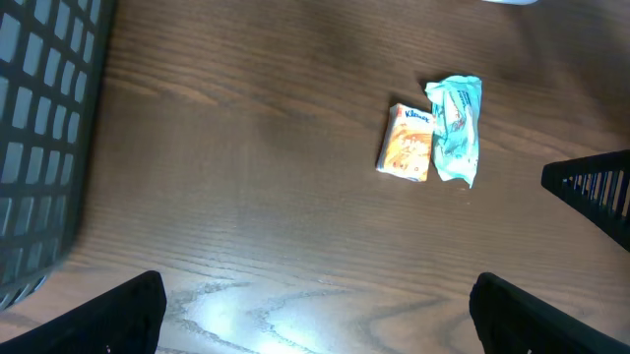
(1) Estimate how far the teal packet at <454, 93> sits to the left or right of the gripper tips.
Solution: 14.5 centimetres to the right
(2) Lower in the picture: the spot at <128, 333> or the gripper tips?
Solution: the spot at <128, 333>
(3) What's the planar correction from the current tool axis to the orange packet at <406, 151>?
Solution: 9.2 centimetres to the right, 5.1 centimetres down
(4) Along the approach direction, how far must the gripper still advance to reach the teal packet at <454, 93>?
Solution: 27.2 centimetres
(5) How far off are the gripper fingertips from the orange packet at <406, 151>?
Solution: 26.2 centimetres
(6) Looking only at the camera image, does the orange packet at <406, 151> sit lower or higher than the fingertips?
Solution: higher
